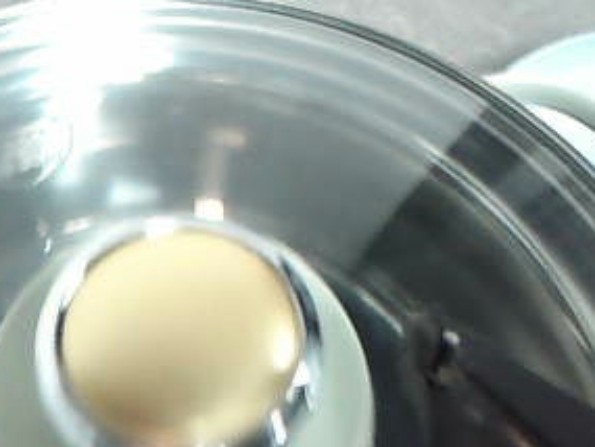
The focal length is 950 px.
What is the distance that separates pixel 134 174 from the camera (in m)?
0.275

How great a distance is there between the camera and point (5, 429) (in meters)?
0.163

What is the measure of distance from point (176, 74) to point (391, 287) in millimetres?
88

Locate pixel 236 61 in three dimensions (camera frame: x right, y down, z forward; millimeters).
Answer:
(-16, -45, 258)

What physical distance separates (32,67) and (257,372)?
0.434 feet

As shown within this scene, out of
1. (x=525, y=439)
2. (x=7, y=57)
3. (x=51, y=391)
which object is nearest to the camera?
(x=525, y=439)

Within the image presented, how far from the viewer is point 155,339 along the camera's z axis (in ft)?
0.496

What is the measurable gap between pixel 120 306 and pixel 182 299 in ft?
0.034

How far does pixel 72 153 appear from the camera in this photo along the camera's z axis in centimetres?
26.5

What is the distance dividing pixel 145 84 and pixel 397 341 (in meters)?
0.108

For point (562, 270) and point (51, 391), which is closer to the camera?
point (51, 391)

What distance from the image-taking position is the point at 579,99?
0.284 meters

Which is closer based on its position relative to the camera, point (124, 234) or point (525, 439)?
point (525, 439)

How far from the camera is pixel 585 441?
0.098 m

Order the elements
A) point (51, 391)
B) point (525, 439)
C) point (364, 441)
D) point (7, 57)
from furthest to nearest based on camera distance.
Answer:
point (7, 57) → point (364, 441) → point (51, 391) → point (525, 439)

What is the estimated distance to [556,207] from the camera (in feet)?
0.812

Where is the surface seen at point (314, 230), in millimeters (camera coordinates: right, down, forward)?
(5, 2, 284)

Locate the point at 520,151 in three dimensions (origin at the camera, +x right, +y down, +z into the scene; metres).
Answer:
(0.057, -0.019, 0.250)

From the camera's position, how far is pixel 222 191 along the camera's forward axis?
0.281 metres

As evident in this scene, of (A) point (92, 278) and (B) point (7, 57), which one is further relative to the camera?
(B) point (7, 57)

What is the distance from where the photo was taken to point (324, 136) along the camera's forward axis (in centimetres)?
26.6

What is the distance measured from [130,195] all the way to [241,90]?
0.047 m
